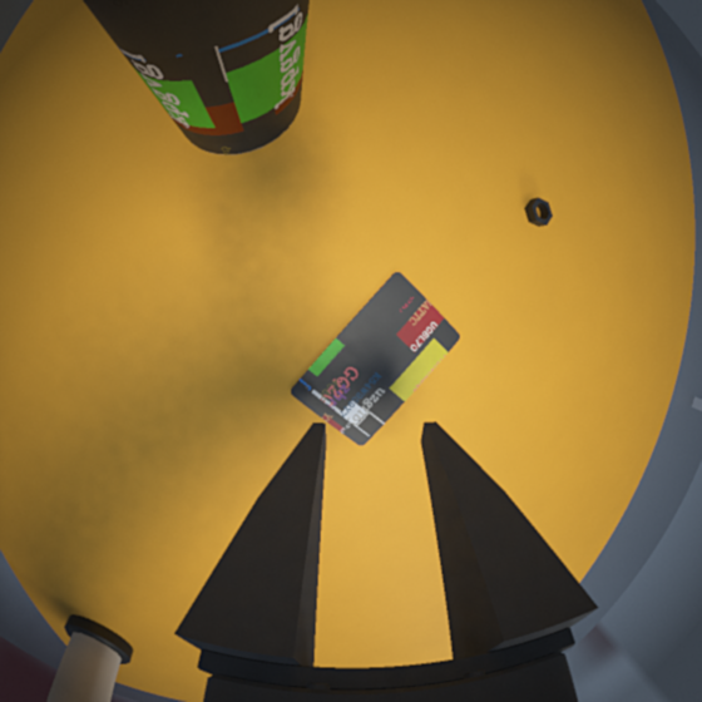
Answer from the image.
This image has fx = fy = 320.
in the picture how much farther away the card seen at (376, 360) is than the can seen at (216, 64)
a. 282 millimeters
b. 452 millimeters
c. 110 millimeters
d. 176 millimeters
c. 110 millimeters

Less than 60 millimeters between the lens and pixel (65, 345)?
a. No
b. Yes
a. No

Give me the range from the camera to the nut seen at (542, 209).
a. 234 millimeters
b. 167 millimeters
b. 167 millimeters

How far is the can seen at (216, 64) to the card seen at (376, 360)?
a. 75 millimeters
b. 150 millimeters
b. 150 millimeters

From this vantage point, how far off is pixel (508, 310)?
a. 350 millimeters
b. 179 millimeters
b. 179 millimeters

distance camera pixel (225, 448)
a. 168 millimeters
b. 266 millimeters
a. 168 millimeters

